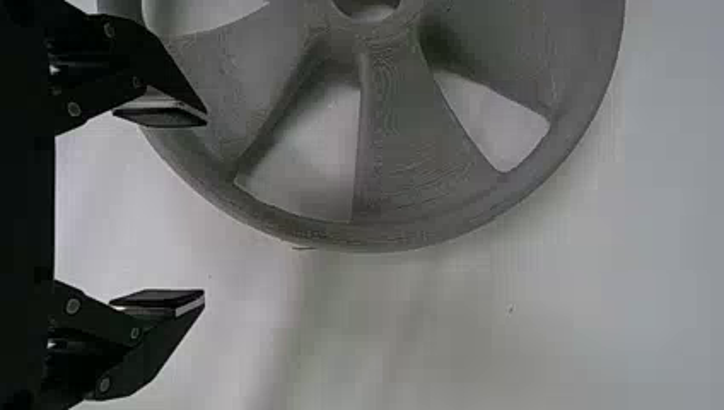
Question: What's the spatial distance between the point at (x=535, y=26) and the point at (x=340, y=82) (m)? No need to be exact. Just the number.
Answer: 0.12

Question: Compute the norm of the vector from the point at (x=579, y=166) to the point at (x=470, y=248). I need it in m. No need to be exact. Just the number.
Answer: 0.09

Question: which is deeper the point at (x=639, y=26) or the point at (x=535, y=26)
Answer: point at (x=639, y=26)

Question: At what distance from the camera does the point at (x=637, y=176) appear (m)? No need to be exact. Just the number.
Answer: 0.25

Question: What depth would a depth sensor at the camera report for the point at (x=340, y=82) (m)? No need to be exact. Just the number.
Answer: 0.24

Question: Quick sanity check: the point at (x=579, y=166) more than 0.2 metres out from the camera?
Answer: Yes

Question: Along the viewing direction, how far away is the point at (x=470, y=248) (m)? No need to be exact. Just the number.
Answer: 0.24

